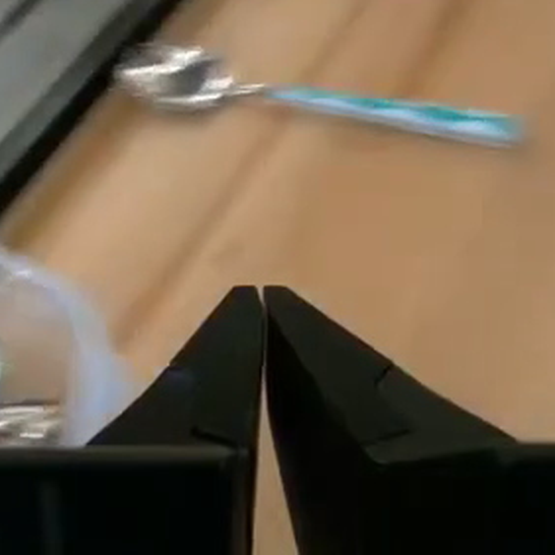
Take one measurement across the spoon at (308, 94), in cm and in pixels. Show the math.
True size ≈ 18.2 cm
Endpoints: (115, 71), (517, 119)
Size in pixels = √((517 - 115)² + (119 - 71)²) = 405 px
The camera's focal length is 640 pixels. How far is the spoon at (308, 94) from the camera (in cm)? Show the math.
Distance from the camera = focal length · true size / size in pixels = 640 · 18.2 / 405 = 28.8 cm
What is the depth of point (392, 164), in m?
0.265
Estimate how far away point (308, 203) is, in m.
0.265
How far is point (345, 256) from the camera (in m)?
0.247
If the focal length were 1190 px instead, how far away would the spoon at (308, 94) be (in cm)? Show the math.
Distance from the camera = focal length · true size / size in pixels = 1190 · 18.2 / 405 = 53.5 cm
